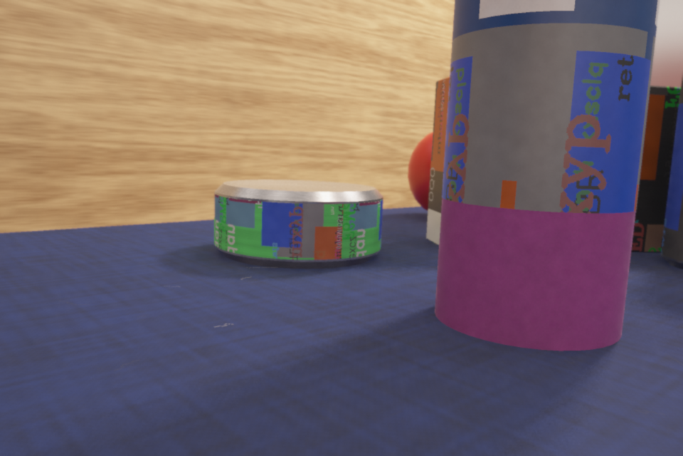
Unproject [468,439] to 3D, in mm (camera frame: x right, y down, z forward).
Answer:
(25, 42, 113)

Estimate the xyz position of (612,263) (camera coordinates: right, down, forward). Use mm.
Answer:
(78, 10, 167)

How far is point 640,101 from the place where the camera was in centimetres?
16.3

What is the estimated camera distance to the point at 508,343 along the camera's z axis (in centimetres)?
16.9

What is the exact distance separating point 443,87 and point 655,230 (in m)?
0.152

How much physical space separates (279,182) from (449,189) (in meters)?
0.144

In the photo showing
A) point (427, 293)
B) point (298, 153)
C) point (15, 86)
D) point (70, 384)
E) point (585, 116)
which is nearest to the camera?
point (70, 384)

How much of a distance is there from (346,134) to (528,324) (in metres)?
0.776

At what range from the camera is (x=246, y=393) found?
0.130 m

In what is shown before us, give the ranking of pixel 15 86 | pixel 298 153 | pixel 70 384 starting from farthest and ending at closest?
pixel 298 153, pixel 15 86, pixel 70 384

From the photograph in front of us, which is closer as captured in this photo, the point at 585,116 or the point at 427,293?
the point at 585,116

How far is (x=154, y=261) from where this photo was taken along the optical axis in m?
0.263

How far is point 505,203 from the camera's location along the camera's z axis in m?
0.165

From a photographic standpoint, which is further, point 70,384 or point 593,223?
point 593,223

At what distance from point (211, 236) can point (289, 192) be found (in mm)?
102

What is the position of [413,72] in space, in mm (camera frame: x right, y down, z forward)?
(125, -271, 1006)

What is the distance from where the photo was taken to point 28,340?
15.7 cm

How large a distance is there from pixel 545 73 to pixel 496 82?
0.52 inches

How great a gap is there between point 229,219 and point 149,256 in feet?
0.143

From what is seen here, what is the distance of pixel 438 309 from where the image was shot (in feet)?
0.631

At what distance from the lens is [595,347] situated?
0.169 m

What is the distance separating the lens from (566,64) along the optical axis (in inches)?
6.10
